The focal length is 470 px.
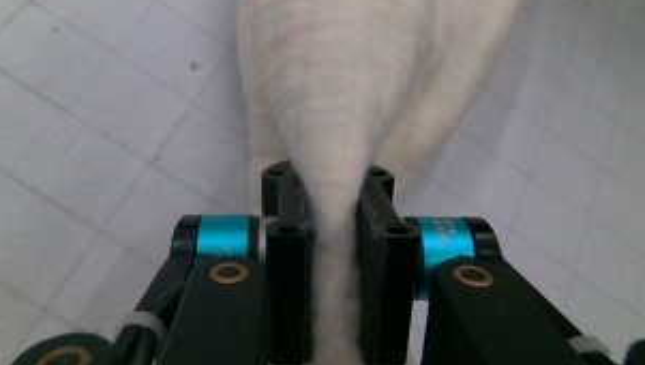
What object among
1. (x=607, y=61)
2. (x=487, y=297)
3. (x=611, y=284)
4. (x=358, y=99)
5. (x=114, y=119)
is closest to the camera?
(x=487, y=297)

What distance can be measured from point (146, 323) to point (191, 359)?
0.045ft

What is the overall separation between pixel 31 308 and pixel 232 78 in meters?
0.072

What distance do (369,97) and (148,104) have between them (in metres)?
0.058

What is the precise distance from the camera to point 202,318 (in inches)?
2.33

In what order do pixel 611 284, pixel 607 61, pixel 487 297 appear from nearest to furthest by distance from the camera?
pixel 487 297 → pixel 611 284 → pixel 607 61

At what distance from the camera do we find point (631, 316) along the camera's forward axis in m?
0.150

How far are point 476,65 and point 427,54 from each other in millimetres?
13

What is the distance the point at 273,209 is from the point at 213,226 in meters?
0.015

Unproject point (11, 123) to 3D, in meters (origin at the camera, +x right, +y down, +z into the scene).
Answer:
(-0.071, -0.014, 0.100)

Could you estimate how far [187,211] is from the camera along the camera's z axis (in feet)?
0.359

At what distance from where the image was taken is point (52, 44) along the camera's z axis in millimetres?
108

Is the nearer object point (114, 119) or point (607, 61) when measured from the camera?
point (114, 119)

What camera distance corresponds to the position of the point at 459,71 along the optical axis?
0.102 metres

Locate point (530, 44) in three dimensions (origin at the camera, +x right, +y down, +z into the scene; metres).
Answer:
(0.071, -0.048, 0.166)

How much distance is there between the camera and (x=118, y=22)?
0.115 meters

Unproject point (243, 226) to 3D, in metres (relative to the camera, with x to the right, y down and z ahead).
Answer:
(-0.014, 0.007, 0.078)

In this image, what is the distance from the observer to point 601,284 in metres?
0.149

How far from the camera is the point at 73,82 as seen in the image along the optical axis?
107 millimetres

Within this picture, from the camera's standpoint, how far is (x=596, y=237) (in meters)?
0.153

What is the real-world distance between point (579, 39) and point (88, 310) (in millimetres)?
182

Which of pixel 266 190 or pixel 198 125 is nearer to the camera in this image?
pixel 266 190

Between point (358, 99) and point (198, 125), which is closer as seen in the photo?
point (358, 99)
